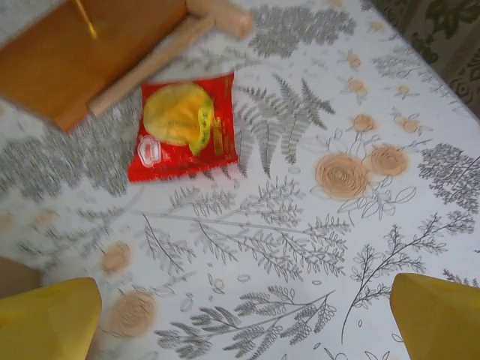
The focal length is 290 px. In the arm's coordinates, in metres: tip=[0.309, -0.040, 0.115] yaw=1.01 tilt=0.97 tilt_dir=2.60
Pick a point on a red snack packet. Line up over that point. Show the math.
Red snack packet: at (188, 127)
Where the gripper would land: (250, 320)
Offset right in the image: about -0.045 m
Offset up in the image: about 0.139 m
Image right, in the arm's axes = (cos(yaw), sin(yaw)) = (cos(1.01), sin(1.01)) = (0.532, 0.847)
Image up, in the arm's axes = (-sin(yaw), cos(yaw)) = (-0.847, 0.532)
Move = offset right * image right + offset up * image up = -0.045 * (0.532, 0.847) + 0.139 * (-0.847, 0.532) = (-0.142, 0.036) m
Goal = tip + move = (0.309, -0.040) + (-0.142, 0.036) = (0.167, -0.004) m
Length of the move = sqrt((-0.142)^2 + 0.036^2) = 0.146 m
Lined up before the move (within 0.02 m)? 0.146 >= 0.02, so no
